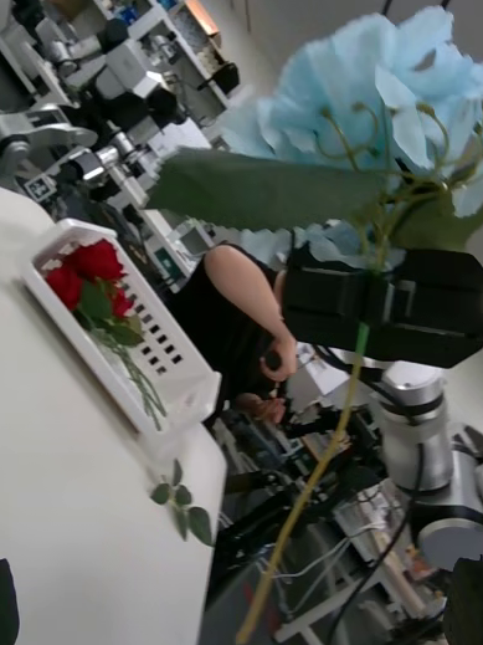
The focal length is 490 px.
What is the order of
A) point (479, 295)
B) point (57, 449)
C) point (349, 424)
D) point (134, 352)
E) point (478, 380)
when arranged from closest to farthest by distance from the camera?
point (479, 295), point (57, 449), point (134, 352), point (349, 424), point (478, 380)

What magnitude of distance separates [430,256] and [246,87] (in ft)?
21.038

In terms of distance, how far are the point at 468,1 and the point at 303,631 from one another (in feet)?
12.984

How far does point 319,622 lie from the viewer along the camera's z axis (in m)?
3.104

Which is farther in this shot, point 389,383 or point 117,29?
point 117,29

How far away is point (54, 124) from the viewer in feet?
6.738

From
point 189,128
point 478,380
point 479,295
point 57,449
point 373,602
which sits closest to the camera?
point 479,295

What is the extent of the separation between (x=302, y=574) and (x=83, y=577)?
3.442 metres

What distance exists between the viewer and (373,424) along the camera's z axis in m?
1.176

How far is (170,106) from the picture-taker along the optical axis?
2.124 meters

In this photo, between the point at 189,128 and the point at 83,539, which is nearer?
the point at 83,539

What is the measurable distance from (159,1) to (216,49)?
0.866 metres

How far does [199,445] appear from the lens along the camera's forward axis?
1000 millimetres

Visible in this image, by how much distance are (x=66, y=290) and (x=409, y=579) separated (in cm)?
277.6

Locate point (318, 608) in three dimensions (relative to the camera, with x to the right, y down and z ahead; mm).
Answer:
(421, 1565, 2615)

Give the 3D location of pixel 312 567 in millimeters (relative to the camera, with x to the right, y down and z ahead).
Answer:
(537, 1860, 3645)

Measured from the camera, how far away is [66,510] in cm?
48.8

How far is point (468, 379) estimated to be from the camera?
577.6 cm

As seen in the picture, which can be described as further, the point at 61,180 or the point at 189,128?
the point at 189,128

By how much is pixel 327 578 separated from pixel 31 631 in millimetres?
3798

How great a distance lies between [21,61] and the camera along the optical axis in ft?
18.763

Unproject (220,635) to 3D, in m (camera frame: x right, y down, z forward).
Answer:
(-0.098, 1.453, 2.205)

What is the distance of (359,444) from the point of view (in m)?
1.119
